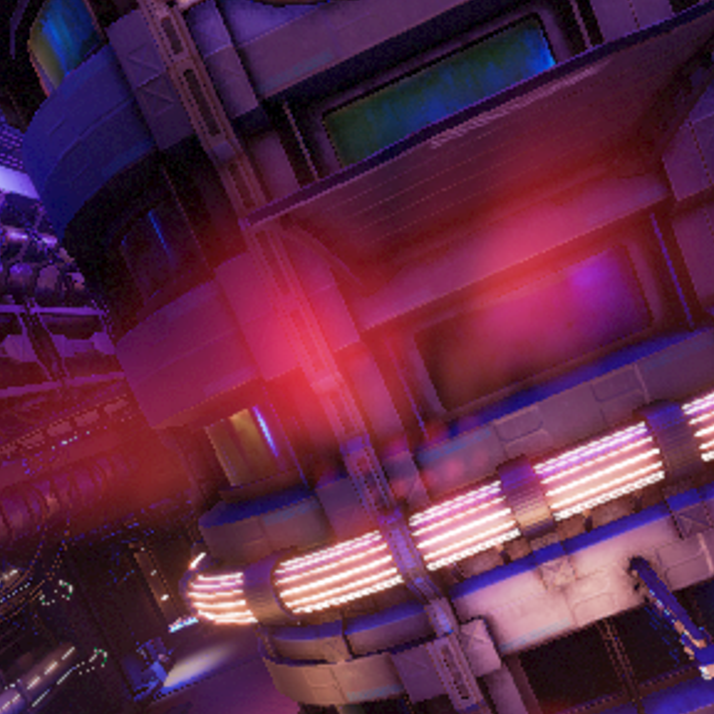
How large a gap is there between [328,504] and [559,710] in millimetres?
4639

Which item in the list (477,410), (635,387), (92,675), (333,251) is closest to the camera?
(333,251)

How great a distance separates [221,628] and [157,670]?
6.26m

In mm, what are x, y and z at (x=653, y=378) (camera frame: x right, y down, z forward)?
(3741, 298, 9758)

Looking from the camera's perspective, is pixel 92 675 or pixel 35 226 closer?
pixel 35 226

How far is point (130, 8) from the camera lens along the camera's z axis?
35.1 feet

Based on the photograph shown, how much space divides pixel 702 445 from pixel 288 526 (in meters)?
5.36

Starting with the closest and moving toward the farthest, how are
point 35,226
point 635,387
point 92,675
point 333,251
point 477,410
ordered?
point 333,251
point 635,387
point 477,410
point 35,226
point 92,675

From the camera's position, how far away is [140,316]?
12532 mm

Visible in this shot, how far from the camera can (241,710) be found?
3230 centimetres

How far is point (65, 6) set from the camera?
11.5m

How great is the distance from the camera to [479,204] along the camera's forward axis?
375 inches

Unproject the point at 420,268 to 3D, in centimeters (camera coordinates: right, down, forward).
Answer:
(82, -103, 1007)

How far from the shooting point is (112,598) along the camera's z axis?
41656mm

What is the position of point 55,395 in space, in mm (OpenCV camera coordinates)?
(-7981, 1183, 21976)

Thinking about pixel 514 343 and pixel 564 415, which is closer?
pixel 564 415

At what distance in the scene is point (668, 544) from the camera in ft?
32.2

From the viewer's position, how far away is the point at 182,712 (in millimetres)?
34980

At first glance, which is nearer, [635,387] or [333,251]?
[333,251]

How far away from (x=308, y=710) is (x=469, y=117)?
1156cm

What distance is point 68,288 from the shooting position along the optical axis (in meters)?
26.3

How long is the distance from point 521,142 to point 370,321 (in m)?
3.30

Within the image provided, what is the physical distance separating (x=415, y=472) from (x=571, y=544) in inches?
90.1
